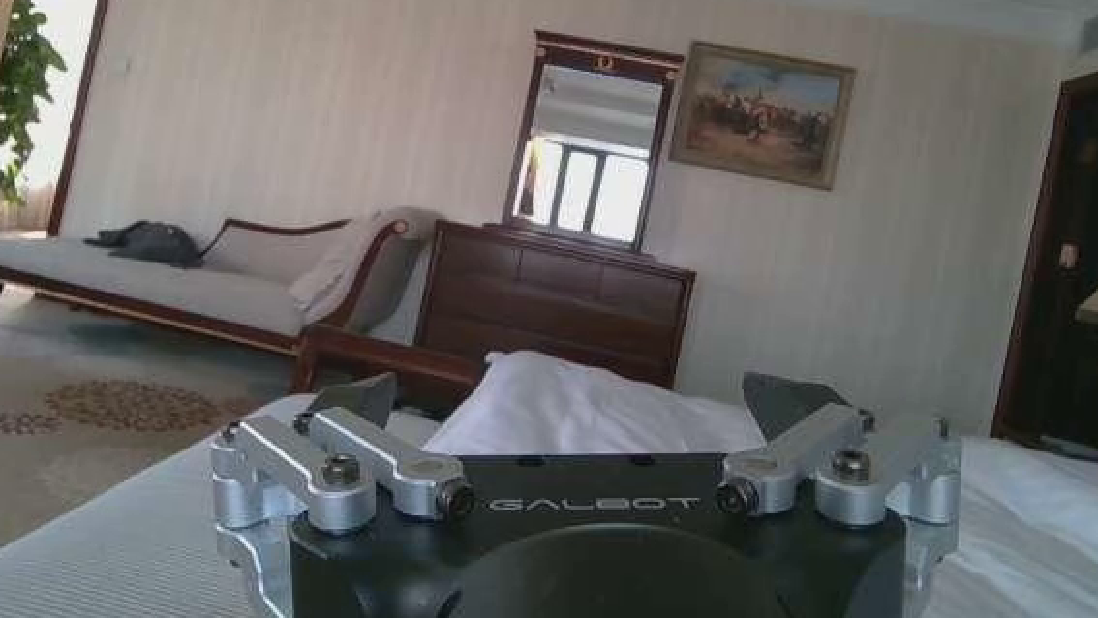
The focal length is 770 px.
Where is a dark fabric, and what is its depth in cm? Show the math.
Location: (146, 241)
Edge pixels: (97, 233), (198, 249)
Size in the image = √((198 − 97)² + (249 − 233)²) = 102 px
Real size ≈ 47.9 cm
Depth = focal length × real size / size in the image = 770 × 47.9 / 102 = 361.6 cm
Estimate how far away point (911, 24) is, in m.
3.597
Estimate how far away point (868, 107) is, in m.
3.606
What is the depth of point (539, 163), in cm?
371.6
